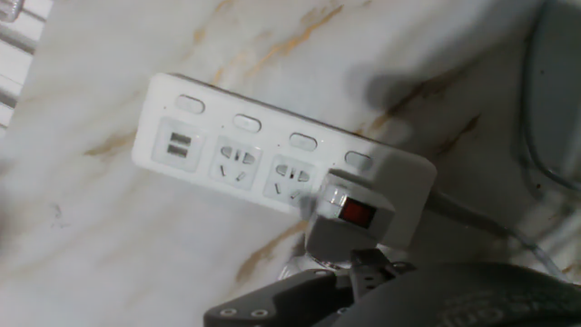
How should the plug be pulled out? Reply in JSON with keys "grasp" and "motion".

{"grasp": "grip the sides of the plug body, not the cord", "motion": "hold the strip steady and pull straight out of the socket"}

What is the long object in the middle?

A white power strip

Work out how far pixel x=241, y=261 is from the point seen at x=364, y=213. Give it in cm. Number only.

14.2

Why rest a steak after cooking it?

Resting lets the juices settle back into the meat, so fewer run out when you slice it.

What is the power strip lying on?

A marble-patterned surface

